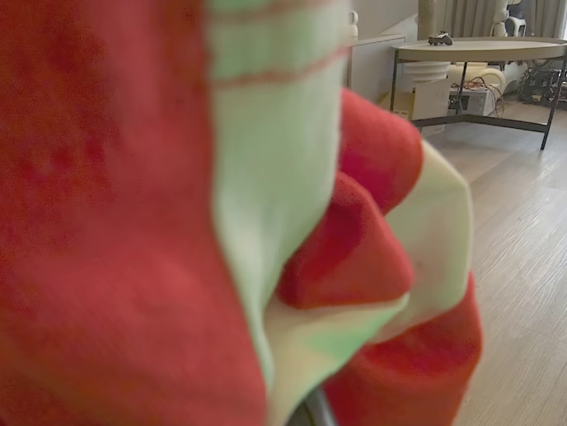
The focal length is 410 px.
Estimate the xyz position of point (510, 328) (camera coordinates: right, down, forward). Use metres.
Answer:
(0.494, 0.253, 0.917)

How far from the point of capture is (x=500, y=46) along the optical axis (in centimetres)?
195.3

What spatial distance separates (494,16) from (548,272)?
2.364m

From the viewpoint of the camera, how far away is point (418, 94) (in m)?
2.175

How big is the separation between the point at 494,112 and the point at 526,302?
2.002 meters

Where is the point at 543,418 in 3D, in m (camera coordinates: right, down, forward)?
(0.443, 0.350, 0.705)

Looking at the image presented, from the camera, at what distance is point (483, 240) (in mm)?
1265

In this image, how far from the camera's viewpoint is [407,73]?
7.020 feet

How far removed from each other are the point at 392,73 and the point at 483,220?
3.265 feet

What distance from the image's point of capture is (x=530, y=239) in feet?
4.164

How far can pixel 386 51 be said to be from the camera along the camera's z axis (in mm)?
2225

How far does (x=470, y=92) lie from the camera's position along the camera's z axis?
253.1cm

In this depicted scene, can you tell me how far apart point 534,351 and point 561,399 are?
0.408 ft

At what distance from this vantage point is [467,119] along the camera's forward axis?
2.237 m

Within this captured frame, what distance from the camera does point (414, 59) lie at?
2013mm

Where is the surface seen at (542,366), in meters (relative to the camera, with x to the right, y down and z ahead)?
(0.502, 0.300, 0.811)
